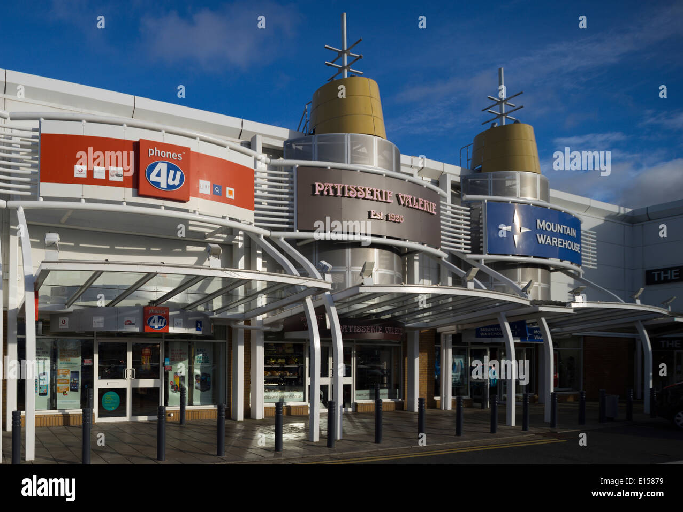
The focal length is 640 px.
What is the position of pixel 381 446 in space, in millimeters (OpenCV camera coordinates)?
(884, 4167, 14077)

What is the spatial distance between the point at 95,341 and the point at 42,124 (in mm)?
5893

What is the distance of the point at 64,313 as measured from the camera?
53.0 ft

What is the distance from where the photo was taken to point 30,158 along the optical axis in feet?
49.9

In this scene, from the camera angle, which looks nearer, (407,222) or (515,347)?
(407,222)

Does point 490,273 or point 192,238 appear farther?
point 490,273

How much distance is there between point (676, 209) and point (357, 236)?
20189 mm

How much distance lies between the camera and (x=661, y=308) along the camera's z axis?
2247 centimetres

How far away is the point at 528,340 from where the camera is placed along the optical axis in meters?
21.3

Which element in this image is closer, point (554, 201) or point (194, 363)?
point (194, 363)

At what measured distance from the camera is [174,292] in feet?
50.2

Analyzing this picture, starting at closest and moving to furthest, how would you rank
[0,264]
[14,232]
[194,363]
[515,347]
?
[0,264]
[14,232]
[194,363]
[515,347]

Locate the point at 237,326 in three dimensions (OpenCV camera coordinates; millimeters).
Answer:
(-3002, 2022, 18568)

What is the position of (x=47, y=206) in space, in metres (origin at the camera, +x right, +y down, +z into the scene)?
(-6.77, -1.13, 14.83)

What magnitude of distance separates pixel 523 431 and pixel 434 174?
10778 mm

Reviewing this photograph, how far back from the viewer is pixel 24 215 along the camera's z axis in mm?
15450

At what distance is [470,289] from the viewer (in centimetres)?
1589

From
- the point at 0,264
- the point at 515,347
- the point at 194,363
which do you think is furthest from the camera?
the point at 515,347

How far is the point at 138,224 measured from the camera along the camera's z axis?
1688cm

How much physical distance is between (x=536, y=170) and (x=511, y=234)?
3.31m

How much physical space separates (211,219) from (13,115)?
17.1ft

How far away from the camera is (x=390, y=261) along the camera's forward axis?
2023 cm

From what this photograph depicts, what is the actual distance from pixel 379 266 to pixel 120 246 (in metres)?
7.59
